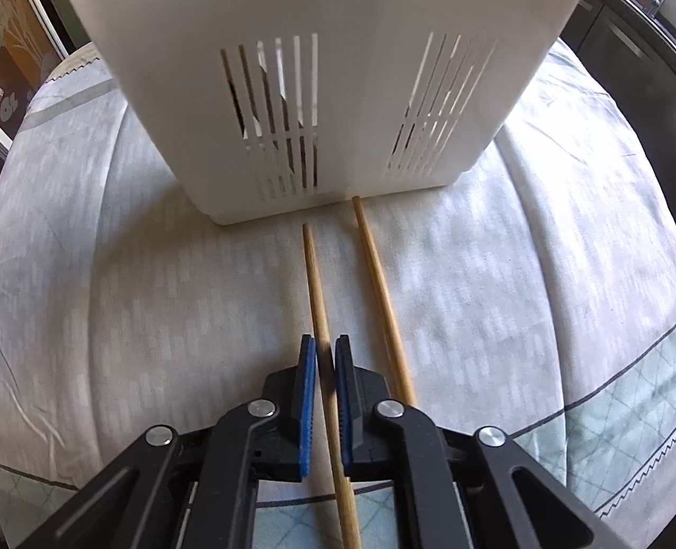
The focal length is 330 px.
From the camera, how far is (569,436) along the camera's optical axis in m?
0.125

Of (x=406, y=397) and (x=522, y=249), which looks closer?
(x=406, y=397)

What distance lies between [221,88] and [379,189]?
0.092 m

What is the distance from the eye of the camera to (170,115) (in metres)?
0.074

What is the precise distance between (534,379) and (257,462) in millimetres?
136

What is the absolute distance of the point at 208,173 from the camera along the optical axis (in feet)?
0.346

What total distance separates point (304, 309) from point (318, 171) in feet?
0.189

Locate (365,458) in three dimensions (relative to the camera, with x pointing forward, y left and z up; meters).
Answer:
(0.066, -0.007, -0.042)

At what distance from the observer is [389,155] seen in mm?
120

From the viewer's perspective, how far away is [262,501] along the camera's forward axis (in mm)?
113

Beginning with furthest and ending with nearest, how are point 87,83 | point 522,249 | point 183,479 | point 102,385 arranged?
point 87,83 > point 522,249 > point 102,385 > point 183,479

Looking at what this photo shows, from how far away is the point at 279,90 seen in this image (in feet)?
0.253

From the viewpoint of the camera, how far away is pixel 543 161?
0.174 metres

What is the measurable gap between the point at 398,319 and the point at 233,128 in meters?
0.101

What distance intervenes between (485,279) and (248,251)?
11.4 centimetres

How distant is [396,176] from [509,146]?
9.8cm

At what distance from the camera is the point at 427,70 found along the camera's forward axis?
7.9 cm

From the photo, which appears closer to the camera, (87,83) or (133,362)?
(133,362)

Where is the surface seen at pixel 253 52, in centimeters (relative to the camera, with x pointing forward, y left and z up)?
(6.3, 2.0, 5.3)

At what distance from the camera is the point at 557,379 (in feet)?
0.442

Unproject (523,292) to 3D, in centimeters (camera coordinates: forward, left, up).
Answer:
(14.8, -9.5, -1.0)

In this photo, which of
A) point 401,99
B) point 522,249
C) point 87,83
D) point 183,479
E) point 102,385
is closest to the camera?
point 183,479
